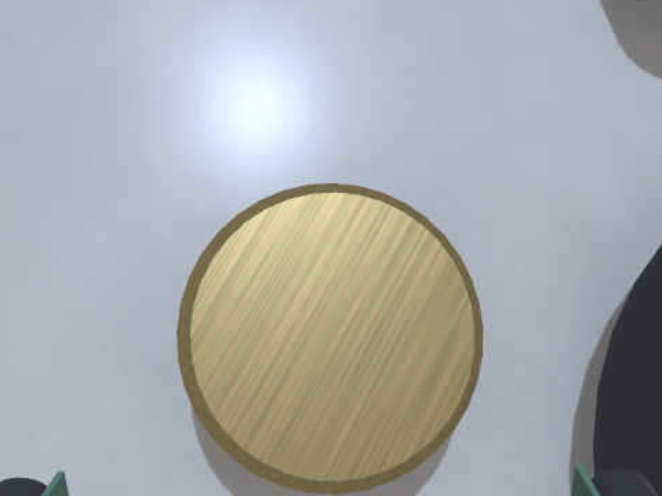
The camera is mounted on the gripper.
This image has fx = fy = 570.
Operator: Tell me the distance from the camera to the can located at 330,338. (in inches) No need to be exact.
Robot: 6 inches
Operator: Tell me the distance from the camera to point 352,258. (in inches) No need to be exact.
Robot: 6 inches
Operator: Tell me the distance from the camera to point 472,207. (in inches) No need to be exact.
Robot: 8 inches
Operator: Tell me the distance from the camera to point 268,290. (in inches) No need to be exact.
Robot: 6 inches
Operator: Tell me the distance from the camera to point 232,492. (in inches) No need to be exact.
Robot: 7 inches
